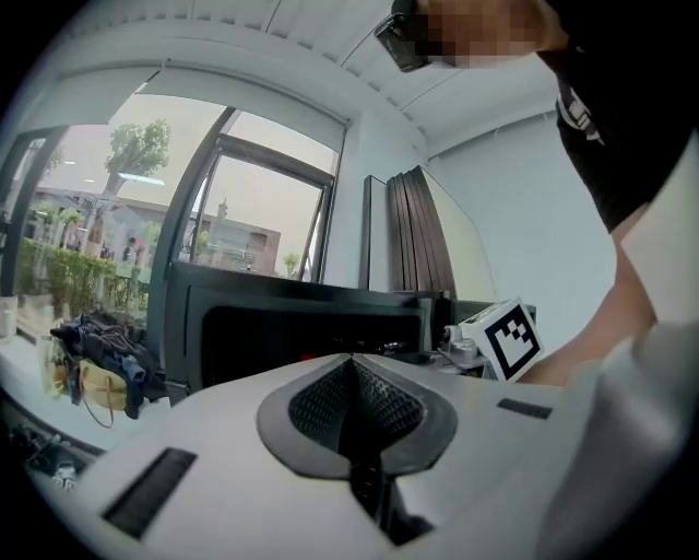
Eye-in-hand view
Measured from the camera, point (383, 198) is 37.5 in away.
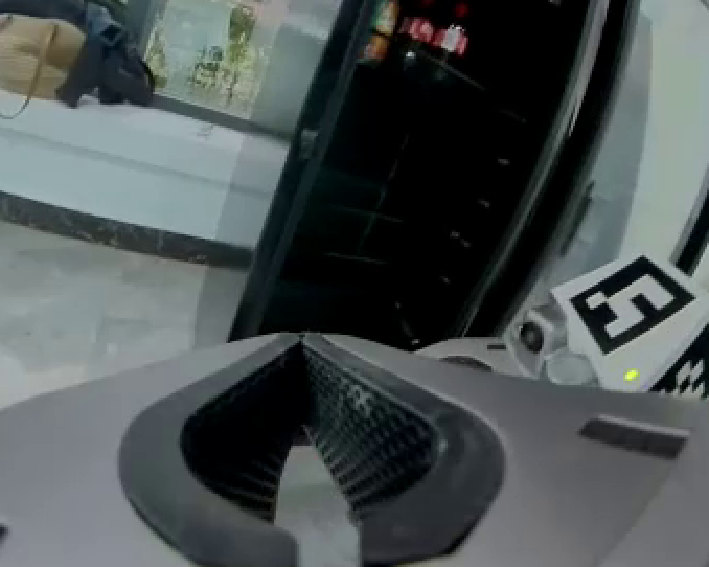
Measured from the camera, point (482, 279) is 20.0 in away.
